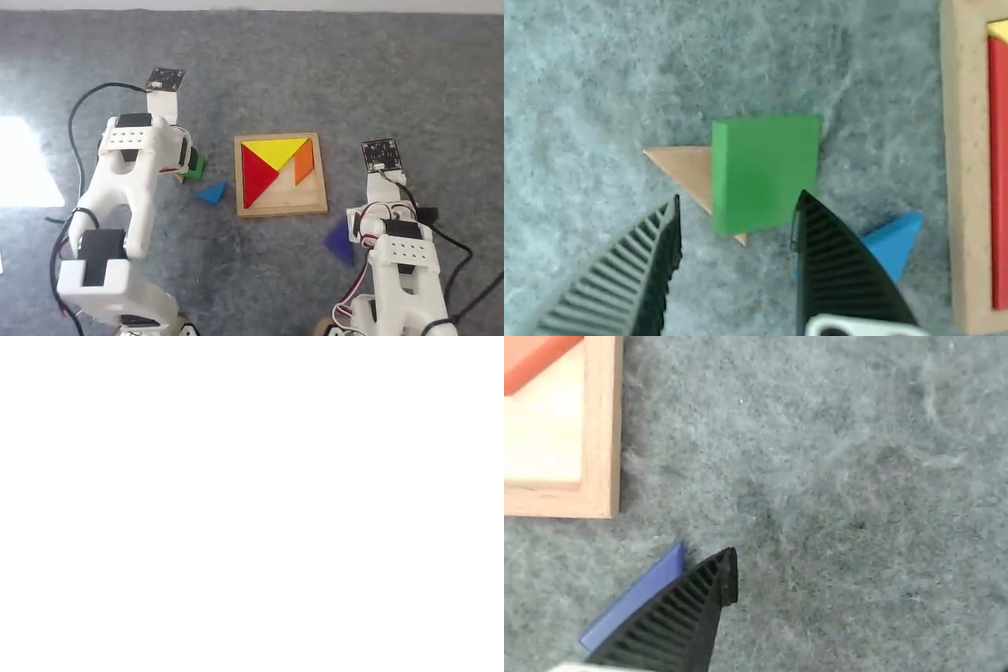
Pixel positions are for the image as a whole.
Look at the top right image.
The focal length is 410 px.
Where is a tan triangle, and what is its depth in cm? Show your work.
Pixel: (683, 169)
Endpoints: (677, 182), (709, 147)
Apparent size = sqrt((709 - 677)**2 + (182 - 147)**2) = 47 px
Actual size ~ 1.5 cm
Depth = focal length * actual size / apparent size = 410 * 1.5 / 47 = 13.1 cm
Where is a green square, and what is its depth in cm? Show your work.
Pixel: (766, 173)
Endpoints: (766, 115), (766, 228)
Apparent size = 228 - 115 = 113 px
Actual size ~ 3.5 cm
Depth = focal length * actual size / apparent size = 410 * 3.5 / 113 = 12.7 cm
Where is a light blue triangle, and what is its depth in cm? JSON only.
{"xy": [892, 243], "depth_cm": 13.4}
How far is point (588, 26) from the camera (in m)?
0.121
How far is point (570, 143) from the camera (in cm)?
12.9
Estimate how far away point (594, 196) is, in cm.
13.4
